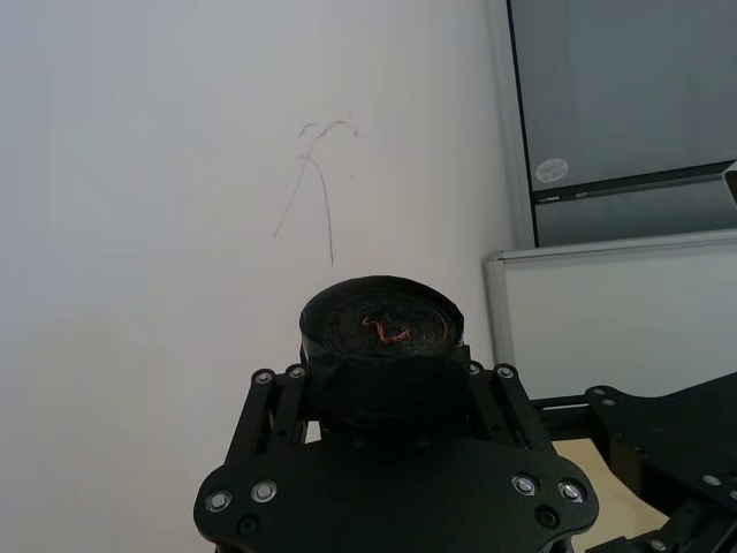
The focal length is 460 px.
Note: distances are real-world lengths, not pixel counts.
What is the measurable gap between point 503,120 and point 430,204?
592mm

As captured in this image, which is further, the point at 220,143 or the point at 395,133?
the point at 395,133

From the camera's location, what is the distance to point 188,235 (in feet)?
0.92

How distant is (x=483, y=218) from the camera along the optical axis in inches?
35.73

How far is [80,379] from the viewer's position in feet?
0.76

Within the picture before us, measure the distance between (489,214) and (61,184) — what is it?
2.826 ft

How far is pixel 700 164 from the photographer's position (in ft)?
3.52

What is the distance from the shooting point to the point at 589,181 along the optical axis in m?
1.19

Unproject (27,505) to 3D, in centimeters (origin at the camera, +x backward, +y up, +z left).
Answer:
(-21.6, -10.9, 16.4)

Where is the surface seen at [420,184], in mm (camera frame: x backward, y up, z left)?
(-610, 125, -72)

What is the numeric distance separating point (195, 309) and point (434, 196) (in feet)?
1.45

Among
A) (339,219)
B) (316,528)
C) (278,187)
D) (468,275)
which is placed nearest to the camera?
(316,528)

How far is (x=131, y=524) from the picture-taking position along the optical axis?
0.26 m

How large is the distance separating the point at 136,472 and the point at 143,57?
0.775 ft

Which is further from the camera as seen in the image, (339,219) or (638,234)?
(638,234)

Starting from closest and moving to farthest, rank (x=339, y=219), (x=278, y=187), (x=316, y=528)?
(x=316, y=528), (x=278, y=187), (x=339, y=219)

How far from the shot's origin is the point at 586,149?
3.829ft

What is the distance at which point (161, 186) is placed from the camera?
0.26 meters

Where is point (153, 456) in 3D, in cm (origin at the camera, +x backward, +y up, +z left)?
(-27.2, -10.8, 12.9)

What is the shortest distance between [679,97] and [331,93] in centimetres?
103.9

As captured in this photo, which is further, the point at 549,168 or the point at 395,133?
the point at 549,168

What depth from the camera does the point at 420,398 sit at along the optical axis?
0.431ft

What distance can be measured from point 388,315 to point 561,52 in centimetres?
123.8
